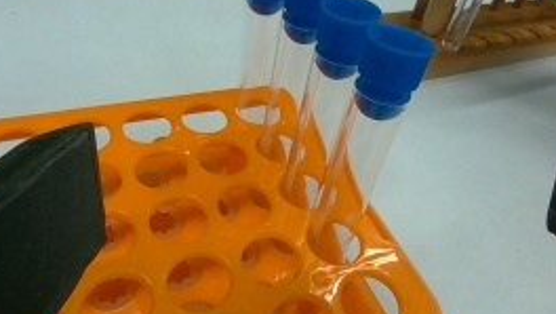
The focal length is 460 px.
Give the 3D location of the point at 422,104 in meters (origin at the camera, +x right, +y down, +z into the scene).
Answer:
(0.095, -0.035, 0.298)

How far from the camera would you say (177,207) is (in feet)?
0.506

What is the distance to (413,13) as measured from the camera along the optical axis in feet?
1.142

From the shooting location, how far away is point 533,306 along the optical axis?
204mm

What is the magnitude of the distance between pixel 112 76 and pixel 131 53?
0.086ft

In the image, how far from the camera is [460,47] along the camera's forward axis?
32.9cm

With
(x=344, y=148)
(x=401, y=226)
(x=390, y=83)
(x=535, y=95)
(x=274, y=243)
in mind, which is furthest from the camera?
(x=535, y=95)

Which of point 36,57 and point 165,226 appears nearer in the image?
point 165,226

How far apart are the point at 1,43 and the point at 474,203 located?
28.9cm

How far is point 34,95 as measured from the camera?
0.246m

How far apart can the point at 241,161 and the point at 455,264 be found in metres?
0.114

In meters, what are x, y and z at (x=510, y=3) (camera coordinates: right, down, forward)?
(0.214, -0.141, 0.407)

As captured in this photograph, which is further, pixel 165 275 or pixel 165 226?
pixel 165 226

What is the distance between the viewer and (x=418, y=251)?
0.215m

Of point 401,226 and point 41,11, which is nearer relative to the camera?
point 401,226

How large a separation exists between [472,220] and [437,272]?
42 mm

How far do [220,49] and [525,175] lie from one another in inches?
8.07

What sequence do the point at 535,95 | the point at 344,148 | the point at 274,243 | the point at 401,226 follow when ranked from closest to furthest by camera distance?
the point at 344,148
the point at 274,243
the point at 401,226
the point at 535,95

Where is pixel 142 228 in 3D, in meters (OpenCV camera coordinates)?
(-0.042, 0.022, 0.142)

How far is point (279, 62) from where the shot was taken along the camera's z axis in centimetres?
15.0

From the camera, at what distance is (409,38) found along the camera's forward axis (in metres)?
0.106

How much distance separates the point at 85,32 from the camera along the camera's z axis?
295 millimetres

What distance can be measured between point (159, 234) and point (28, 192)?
9.0 centimetres
